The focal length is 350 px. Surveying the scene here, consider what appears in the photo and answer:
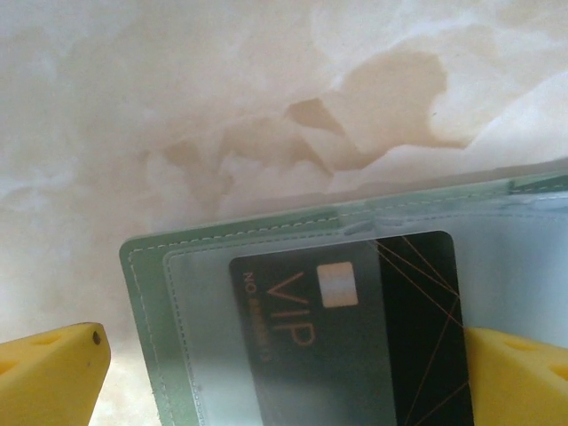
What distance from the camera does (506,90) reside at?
0.09 metres

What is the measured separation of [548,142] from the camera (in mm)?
86

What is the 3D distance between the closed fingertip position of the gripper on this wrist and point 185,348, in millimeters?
27

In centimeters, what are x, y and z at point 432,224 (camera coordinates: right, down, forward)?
(3.8, 0.2, 8.6)

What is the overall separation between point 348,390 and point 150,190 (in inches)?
2.99

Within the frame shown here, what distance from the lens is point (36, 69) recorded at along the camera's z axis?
98 mm

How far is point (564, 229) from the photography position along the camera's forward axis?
84 millimetres

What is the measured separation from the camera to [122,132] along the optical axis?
9.8 cm

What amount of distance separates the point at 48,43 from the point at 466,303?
13.4 centimetres

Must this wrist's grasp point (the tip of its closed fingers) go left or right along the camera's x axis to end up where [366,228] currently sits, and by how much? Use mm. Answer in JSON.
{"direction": "right", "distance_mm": 21}

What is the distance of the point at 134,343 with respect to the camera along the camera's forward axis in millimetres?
108

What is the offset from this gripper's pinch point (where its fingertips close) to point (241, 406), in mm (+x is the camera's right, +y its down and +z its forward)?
(-11, 18, 2)

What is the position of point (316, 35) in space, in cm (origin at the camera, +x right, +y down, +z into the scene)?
(1.0, -4.6, 8.8)

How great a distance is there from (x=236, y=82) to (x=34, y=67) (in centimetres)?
5.9

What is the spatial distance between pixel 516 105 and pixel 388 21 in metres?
0.04

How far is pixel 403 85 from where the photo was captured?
8.8cm

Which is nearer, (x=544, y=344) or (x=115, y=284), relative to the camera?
(x=544, y=344)

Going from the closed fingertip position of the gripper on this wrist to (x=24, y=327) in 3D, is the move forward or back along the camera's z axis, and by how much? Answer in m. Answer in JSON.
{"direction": "forward", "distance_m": 0.018}

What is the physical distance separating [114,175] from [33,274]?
0.04 m

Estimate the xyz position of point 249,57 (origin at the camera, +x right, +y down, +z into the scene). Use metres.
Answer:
(-0.007, -0.042, 0.091)

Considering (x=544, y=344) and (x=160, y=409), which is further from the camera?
(x=160, y=409)

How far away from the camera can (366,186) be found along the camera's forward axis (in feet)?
0.30

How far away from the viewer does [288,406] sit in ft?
0.30

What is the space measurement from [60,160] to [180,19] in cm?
5.3

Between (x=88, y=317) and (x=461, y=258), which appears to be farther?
(x=88, y=317)
